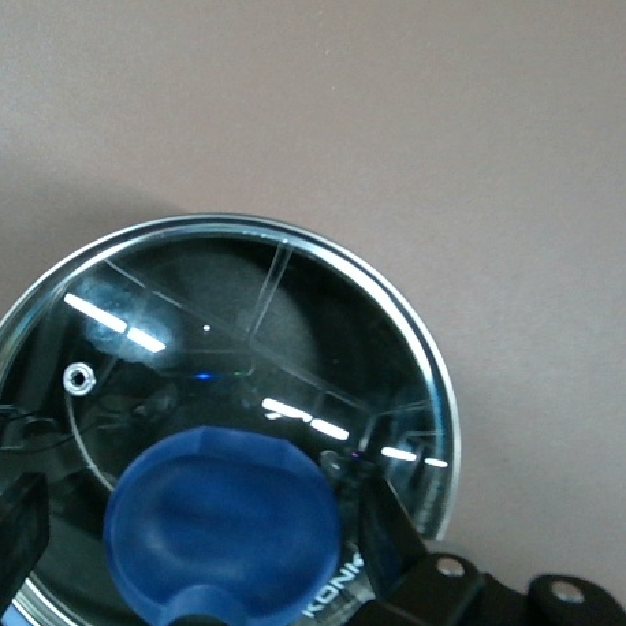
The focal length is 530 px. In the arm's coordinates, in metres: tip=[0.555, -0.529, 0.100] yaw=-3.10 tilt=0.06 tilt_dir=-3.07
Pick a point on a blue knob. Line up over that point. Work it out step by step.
Blue knob: pixel (219, 520)
Spot straight below the gripper: (204, 508)
Gap right in the image ≈ 0.003 m
Gap up in the image ≈ 0.012 m, ignoring height (the point only appears below the landing spot because of the viewpoint)
Image right, in the arm's axes = (cos(yaw), sin(yaw)) = (cos(-3.10), sin(-3.10)) = (-0.999, -0.042)
Image up, in the arm's axes = (-sin(yaw), cos(yaw)) = (0.042, -0.999)
Move = gap right × image right + gap up × image up = 0.003 × (-0.999, -0.042) + 0.012 × (0.042, -0.999) = (-0.002, -0.012) m
New position = tip + move = (0.555, -0.529) + (-0.002, -0.012) = (0.553, -0.541) m
Length of the move = √((-0.002)² + (-0.012)²) = 0.012 m
Lined up before moving (within 0.02 m)? 0.012 < 0.02, so yes
